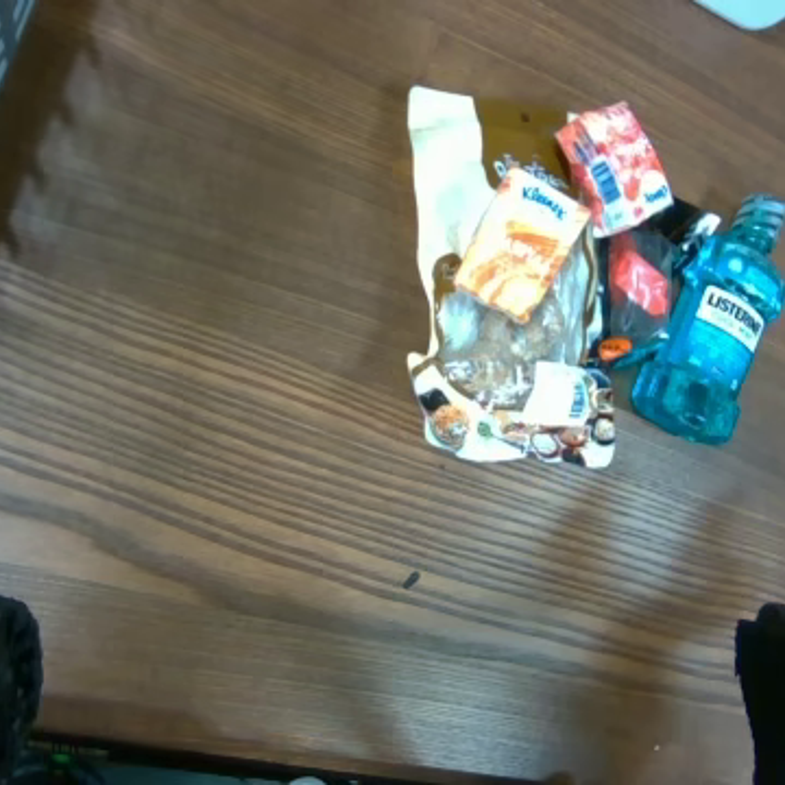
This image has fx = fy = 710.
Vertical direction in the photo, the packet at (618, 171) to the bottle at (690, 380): down.
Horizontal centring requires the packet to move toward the left.
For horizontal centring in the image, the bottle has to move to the left.
